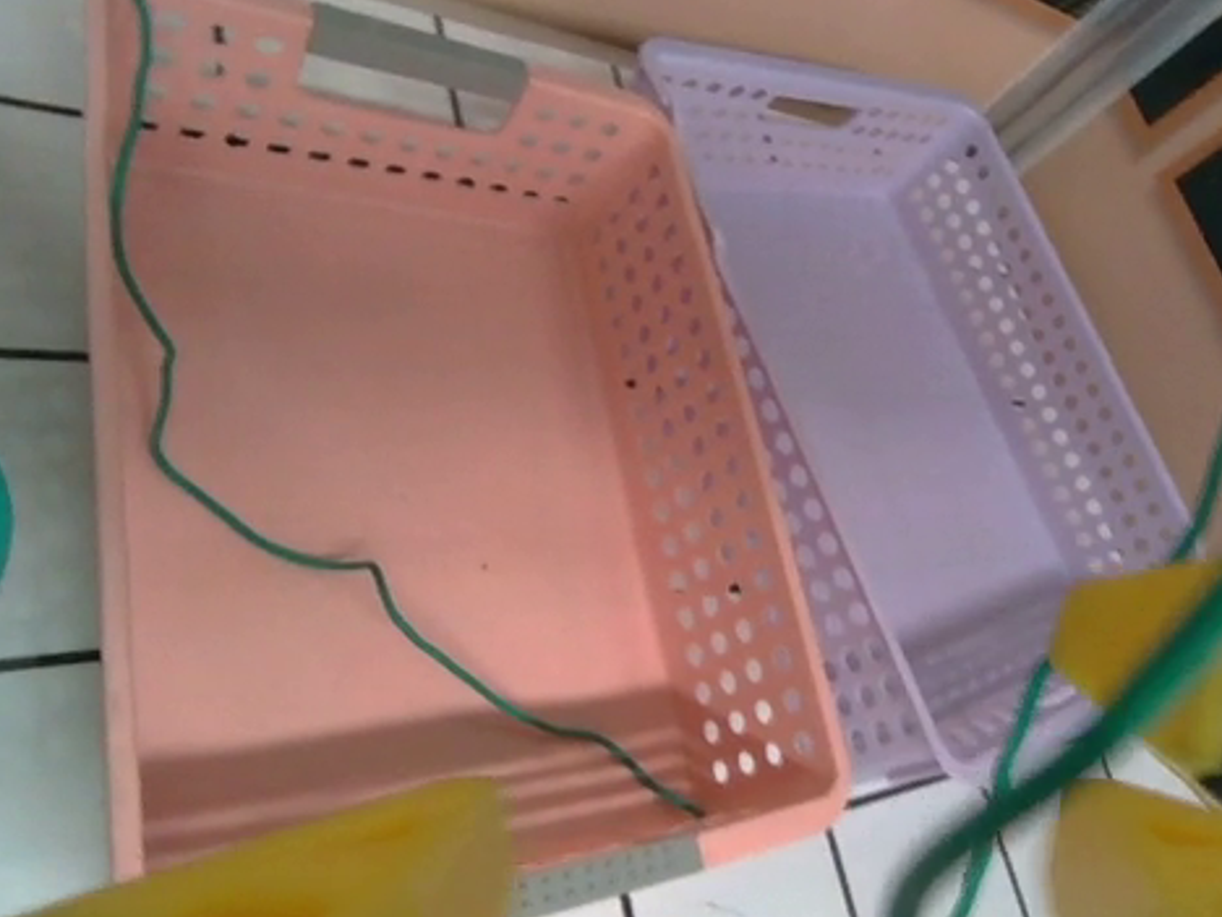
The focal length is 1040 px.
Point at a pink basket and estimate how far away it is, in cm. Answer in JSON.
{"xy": [458, 372], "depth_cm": 41.2}
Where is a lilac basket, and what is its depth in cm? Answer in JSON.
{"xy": [967, 468], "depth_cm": 58.6}
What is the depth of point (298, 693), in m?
0.326
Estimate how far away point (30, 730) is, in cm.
28.3
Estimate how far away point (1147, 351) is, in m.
0.699
